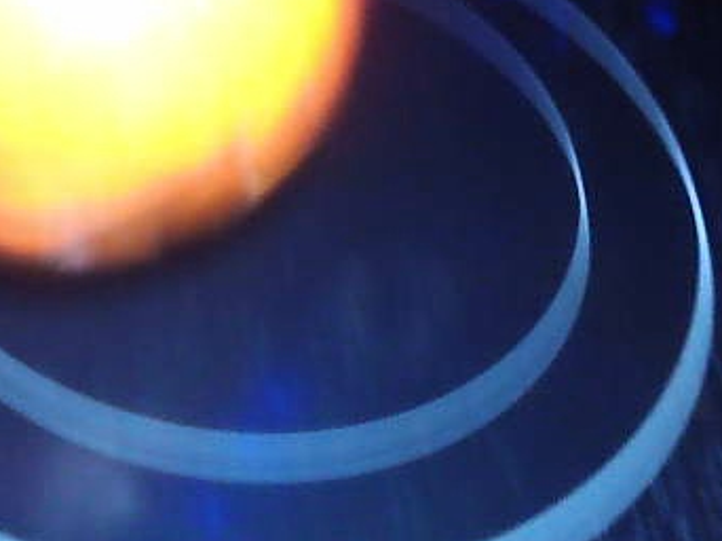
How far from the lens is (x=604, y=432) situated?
0.458 feet

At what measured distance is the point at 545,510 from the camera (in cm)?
13.0

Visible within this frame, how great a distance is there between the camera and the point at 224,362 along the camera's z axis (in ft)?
0.435

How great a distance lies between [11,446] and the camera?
11.9 cm

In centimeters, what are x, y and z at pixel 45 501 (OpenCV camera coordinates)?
(-3.9, 2.8, 11.6)

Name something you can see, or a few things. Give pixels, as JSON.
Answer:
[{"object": "orange", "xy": [34, 3]}]

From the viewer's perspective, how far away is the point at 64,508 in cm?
11.6

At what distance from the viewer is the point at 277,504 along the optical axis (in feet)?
0.402

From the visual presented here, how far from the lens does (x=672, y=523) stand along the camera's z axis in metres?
0.133

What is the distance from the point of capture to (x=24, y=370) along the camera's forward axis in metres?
0.126

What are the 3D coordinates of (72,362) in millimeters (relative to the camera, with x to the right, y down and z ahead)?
(-39, 12, 128)
